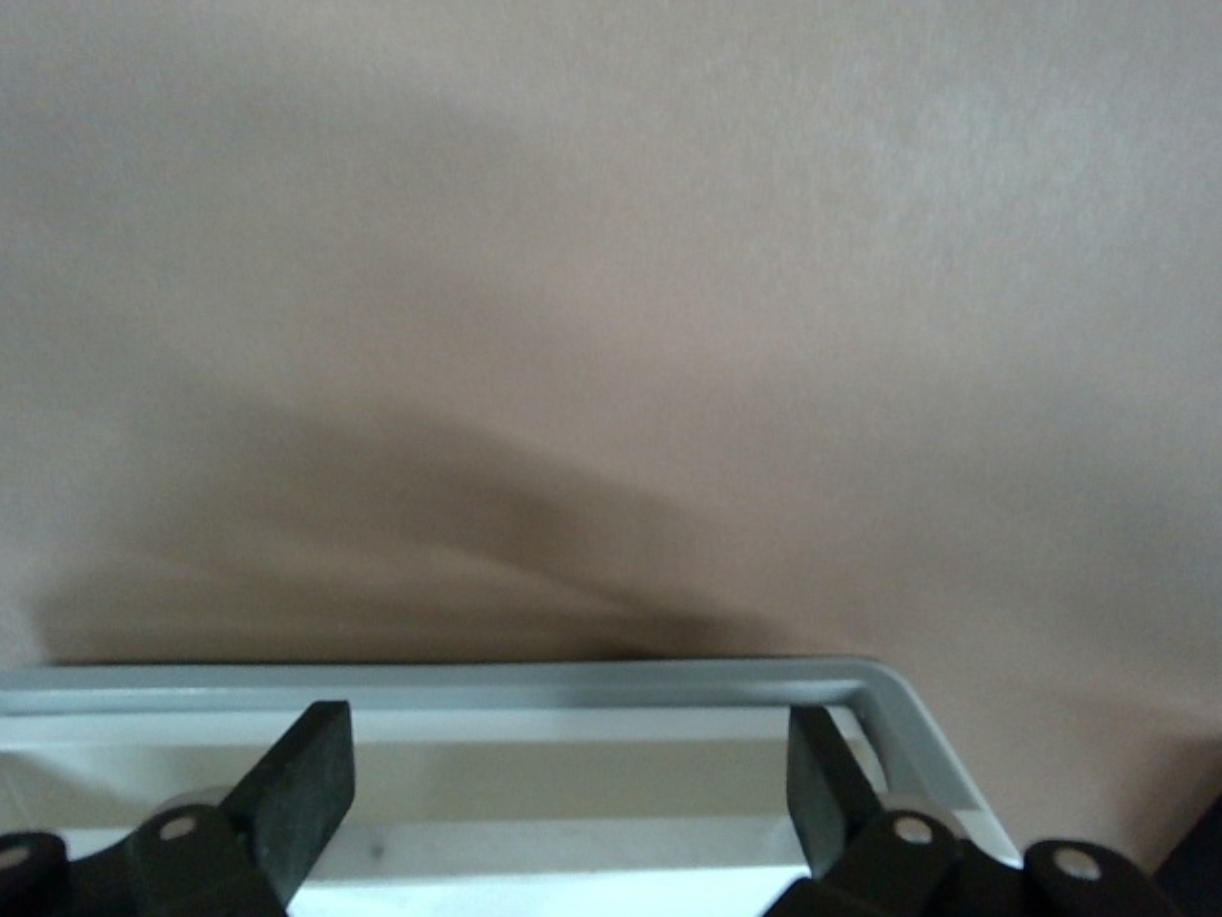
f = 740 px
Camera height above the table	18.4 cm
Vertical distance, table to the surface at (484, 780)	3.2 cm
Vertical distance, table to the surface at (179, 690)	2.0 cm
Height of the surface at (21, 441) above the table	0.0 cm
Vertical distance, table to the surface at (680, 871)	7.5 cm
